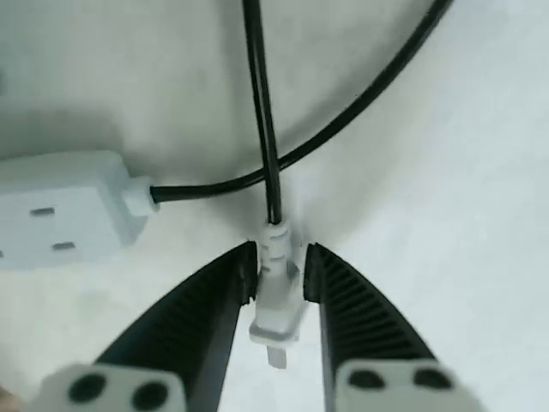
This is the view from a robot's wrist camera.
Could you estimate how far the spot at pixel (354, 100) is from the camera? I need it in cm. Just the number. 10.0
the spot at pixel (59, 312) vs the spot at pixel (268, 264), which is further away spot at pixel (59, 312)
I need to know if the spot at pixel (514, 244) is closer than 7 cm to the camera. no
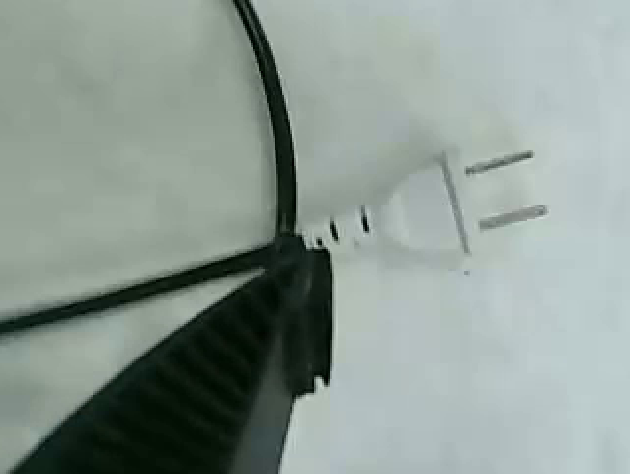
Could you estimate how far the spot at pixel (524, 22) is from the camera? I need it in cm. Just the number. 18.8
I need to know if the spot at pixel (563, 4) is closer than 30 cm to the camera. yes
